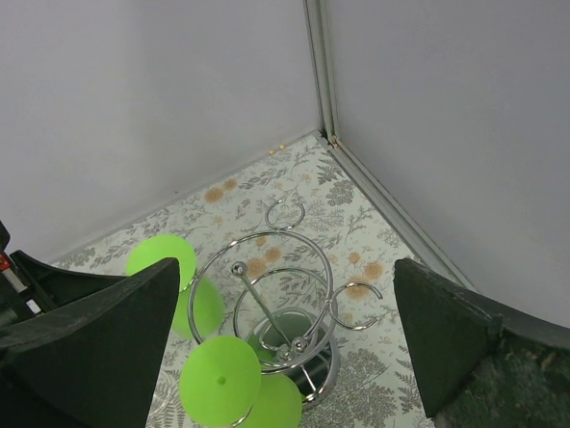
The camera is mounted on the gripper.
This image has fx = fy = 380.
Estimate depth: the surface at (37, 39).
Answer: 518 millimetres
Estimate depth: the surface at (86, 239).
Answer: 778 millimetres
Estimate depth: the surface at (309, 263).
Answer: 652 millimetres
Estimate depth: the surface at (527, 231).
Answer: 445 millimetres
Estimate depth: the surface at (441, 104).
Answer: 486 millimetres
